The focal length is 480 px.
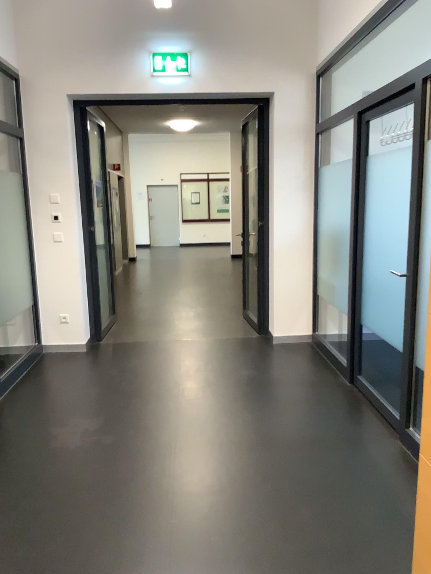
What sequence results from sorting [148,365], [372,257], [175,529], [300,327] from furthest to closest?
[300,327], [148,365], [372,257], [175,529]

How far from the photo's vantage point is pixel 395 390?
2.92 m

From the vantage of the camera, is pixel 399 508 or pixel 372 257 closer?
pixel 399 508

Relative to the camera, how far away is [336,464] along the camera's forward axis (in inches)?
105

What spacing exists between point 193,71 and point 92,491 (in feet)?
12.0

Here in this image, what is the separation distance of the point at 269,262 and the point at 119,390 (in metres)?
1.89

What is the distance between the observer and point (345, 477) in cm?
253

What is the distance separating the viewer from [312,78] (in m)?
4.56

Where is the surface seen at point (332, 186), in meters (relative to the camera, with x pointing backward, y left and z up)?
(-4.62, -1.11, 0.95)

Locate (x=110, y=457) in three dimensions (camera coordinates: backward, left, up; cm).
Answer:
(-278, 61, -100)

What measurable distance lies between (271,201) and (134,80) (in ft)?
5.55

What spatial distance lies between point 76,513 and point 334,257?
3325mm

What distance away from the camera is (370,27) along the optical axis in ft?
10.6

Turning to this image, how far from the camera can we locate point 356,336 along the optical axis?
145 inches

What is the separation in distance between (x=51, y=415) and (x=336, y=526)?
2.08 meters

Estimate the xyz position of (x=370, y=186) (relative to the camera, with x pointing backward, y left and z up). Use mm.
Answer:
(-3490, -1116, 720)

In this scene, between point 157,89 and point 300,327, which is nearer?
point 157,89

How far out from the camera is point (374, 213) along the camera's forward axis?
350cm

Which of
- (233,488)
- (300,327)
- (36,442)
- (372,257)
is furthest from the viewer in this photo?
(300,327)

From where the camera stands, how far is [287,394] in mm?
3621

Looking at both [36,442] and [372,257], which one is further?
[372,257]

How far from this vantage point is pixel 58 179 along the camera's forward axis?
14.8 ft

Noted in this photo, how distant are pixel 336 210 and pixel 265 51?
1596 millimetres
